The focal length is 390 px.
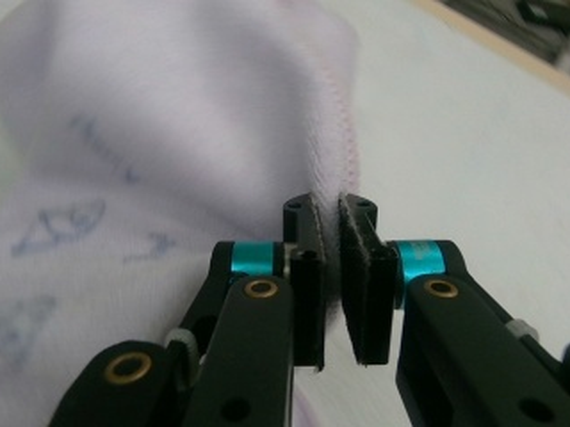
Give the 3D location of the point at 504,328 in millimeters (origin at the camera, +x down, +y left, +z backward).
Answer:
(18, -34, -59)

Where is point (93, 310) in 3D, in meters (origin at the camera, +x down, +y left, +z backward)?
(0.033, 0.065, -0.132)

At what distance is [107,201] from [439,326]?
0.15 m

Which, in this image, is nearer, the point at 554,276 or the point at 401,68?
the point at 554,276

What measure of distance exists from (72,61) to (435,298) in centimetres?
17.5

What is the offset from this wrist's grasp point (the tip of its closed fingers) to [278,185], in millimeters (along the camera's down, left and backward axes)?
(-17, 11, -31)

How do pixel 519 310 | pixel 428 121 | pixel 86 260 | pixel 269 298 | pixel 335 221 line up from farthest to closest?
pixel 428 121 → pixel 519 310 → pixel 86 260 → pixel 335 221 → pixel 269 298

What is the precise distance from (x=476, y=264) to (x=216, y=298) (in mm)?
172

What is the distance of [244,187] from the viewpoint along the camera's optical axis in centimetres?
15.0

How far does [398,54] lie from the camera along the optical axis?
289mm

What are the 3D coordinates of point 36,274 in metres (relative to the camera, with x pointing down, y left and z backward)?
(0.023, 0.092, -0.143)

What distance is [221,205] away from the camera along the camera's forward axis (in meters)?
0.15

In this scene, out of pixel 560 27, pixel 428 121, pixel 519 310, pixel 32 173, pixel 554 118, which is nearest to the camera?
pixel 32 173

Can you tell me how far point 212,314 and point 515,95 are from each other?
12.24 inches

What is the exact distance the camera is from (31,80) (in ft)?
0.59

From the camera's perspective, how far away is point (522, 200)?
0.23m

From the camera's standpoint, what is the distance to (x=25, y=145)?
7.23 inches

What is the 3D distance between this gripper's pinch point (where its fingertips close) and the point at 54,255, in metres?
0.11

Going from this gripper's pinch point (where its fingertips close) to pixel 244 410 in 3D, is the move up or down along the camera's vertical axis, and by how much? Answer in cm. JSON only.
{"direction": "down", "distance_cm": 1.8}

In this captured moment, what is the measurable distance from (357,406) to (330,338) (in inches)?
1.11

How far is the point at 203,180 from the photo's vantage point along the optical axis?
0.15m

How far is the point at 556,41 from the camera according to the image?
1.72 metres

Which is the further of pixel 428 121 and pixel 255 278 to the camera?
pixel 428 121

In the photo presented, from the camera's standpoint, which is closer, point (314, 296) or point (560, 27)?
point (314, 296)

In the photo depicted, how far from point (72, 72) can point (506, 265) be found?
23.3cm

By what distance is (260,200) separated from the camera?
0.482 feet

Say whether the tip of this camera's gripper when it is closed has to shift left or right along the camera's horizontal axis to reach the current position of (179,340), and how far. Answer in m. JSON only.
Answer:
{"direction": "left", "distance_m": 0.026}
